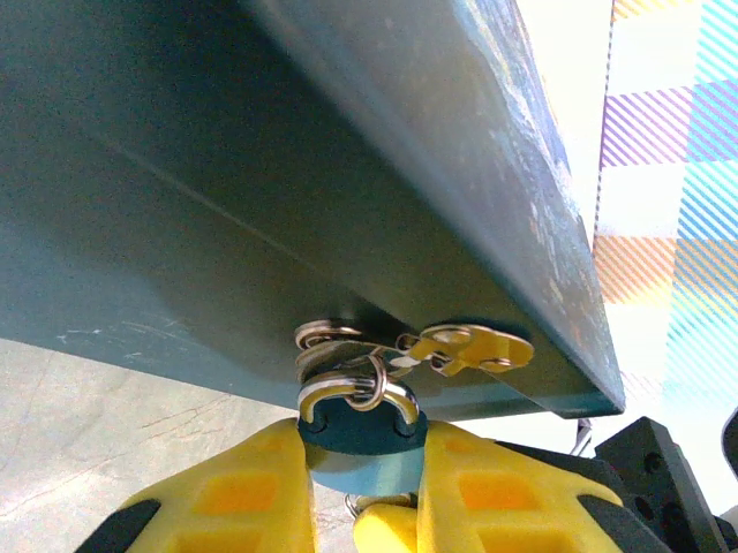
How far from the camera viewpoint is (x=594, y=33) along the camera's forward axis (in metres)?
0.450

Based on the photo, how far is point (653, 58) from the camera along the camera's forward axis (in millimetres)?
532

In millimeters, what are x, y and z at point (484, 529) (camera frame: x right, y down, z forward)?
(15, 32, 57)

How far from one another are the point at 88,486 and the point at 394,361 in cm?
10.3

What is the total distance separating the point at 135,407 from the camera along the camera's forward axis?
0.441 feet

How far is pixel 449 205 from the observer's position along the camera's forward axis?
47 millimetres

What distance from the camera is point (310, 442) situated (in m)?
0.083

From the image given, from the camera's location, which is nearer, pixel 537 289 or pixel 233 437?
pixel 537 289

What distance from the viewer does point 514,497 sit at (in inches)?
2.74

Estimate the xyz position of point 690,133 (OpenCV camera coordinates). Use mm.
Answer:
(379, -168, 518)

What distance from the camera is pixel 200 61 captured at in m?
0.033

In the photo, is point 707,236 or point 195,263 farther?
point 707,236

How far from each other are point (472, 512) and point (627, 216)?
1.998 feet

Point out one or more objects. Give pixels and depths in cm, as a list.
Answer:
- small blue padlock [360,432]: 8.7 cm
- painted tin [346,172]: 4.1 cm

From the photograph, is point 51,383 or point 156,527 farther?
point 51,383

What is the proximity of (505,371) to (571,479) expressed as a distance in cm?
2.1

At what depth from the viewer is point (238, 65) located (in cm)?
3.3

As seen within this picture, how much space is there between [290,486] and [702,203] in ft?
2.021
